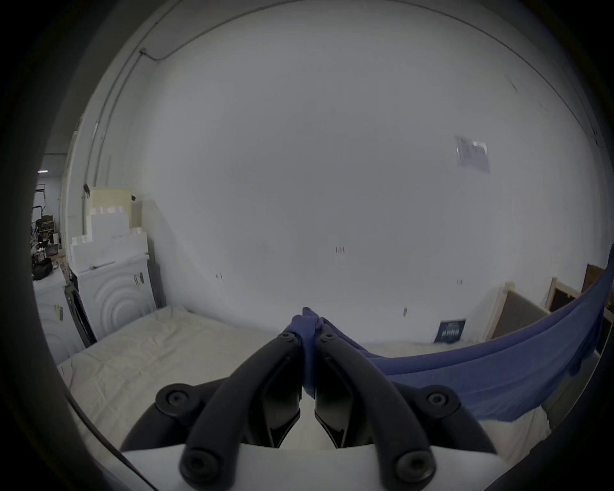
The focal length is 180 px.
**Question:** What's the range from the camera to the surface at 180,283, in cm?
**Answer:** 102.2

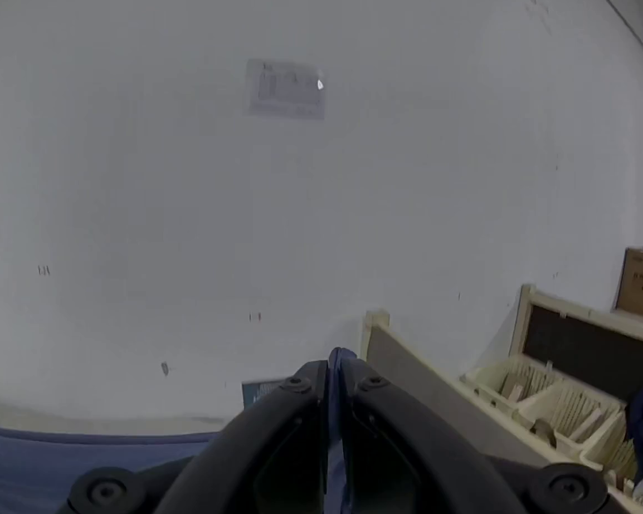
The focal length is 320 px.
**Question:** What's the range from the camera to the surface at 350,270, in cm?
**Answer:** 93.5

